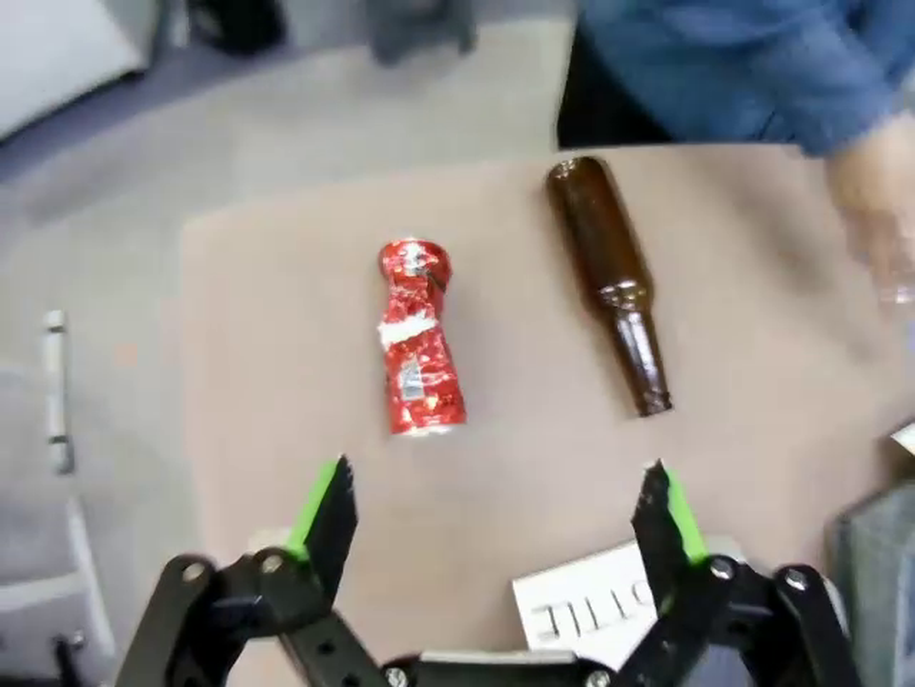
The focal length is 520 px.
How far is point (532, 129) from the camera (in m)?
1.354
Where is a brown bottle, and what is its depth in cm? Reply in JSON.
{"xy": [582, 189], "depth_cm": 35.7}
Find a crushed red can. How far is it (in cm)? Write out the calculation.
Position in the image: (423, 390)
Edges: (409, 239), (428, 435)
Size in the image = √((428 − 409)² + (435 − 239)²) = 197 px
Actual size ≈ 13.1 cm
Distance from the camera = focal length × actual size ÷ size in the image = 520 × 13.1 ÷ 197 = 34.6 cm
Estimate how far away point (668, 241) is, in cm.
40.1
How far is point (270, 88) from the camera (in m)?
1.391
